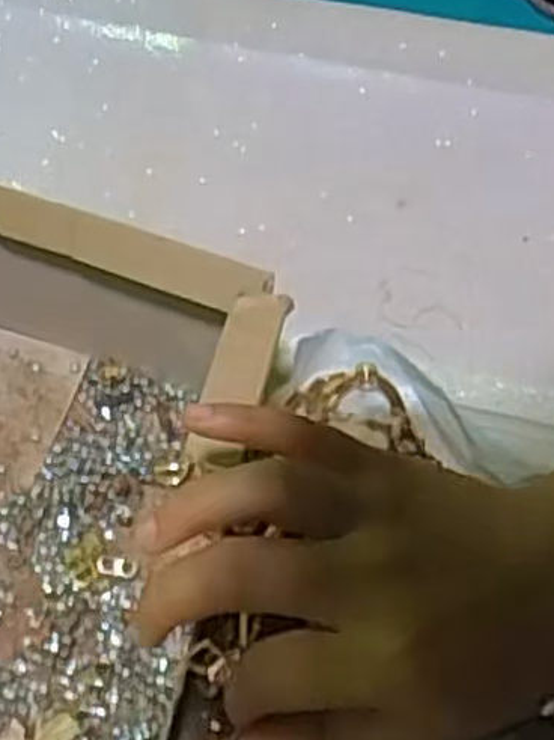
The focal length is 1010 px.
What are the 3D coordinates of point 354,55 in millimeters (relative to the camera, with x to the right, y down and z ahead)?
(47, -186, 585)

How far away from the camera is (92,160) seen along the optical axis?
1.832ft

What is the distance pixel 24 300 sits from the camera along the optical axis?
47.6 centimetres

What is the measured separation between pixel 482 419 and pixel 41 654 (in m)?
0.20

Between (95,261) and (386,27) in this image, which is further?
(386,27)

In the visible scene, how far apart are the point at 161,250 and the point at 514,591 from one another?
0.611 feet

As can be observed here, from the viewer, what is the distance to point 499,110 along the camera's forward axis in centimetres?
57.3

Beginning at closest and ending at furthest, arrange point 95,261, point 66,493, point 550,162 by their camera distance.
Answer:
point 95,261
point 66,493
point 550,162

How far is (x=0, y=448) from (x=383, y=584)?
0.790ft

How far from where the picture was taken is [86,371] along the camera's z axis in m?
0.49

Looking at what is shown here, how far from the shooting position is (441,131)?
564 millimetres

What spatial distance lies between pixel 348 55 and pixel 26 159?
199 millimetres

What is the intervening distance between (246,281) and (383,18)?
0.910ft

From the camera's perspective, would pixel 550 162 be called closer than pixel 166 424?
No

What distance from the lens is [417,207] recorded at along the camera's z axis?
548 mm

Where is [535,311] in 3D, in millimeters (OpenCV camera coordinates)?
(129, -31, 522)

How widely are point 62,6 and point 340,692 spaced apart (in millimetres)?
462

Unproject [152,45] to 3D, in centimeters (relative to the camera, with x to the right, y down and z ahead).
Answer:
(-7.5, -19.5, 58.9)

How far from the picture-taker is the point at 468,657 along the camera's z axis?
0.952 ft

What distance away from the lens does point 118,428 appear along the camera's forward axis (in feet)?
1.55

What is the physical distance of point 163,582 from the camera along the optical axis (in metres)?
0.28

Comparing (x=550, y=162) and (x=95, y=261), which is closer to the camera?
(x=95, y=261)

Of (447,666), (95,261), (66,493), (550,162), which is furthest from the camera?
(550,162)
